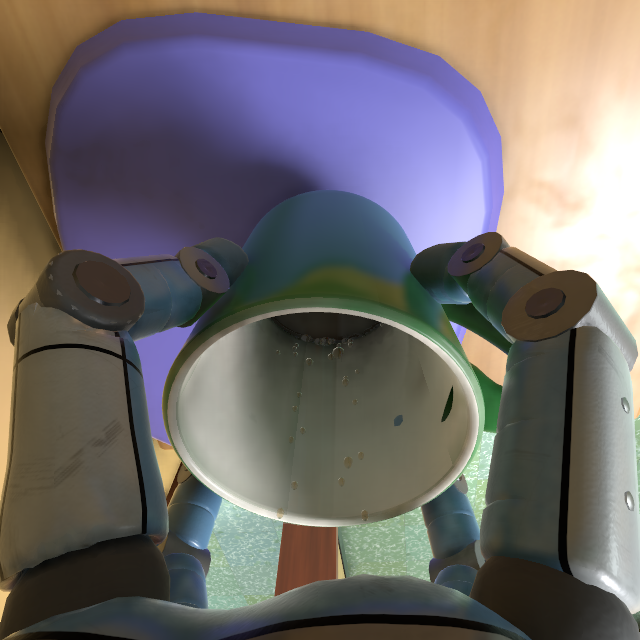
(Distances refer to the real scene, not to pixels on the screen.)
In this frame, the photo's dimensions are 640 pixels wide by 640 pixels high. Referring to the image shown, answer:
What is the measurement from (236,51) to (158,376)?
19.2 centimetres

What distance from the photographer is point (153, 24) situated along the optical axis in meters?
0.173

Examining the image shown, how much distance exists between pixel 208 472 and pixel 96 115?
6.68 inches

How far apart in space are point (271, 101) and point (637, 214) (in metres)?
0.204

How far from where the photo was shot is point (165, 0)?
17.6 centimetres

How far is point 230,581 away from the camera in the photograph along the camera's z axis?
2.126m

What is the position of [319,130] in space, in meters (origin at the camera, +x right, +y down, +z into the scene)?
(0.000, -0.087, 0.181)

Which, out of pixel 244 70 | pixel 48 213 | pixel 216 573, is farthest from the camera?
pixel 216 573

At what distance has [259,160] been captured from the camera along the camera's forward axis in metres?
0.189

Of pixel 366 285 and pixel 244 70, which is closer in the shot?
pixel 366 285

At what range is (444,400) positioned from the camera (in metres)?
0.116

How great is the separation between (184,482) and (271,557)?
219.4cm

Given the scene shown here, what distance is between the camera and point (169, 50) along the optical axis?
0.550ft

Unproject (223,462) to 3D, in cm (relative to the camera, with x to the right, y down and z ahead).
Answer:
(-2.9, 4.2, 11.7)

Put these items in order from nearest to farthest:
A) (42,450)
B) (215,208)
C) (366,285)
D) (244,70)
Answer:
(42,450), (366,285), (244,70), (215,208)

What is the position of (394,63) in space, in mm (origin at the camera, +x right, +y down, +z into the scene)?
(32, -111, 172)

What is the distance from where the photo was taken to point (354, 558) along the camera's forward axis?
196.2 centimetres

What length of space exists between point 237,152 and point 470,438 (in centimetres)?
16.0

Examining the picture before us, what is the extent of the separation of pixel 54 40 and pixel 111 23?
3.0 centimetres

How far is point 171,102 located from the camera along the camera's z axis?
178 mm

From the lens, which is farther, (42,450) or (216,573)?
(216,573)

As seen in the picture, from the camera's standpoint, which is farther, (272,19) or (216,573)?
(216,573)

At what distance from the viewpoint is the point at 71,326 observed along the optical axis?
2.17 inches
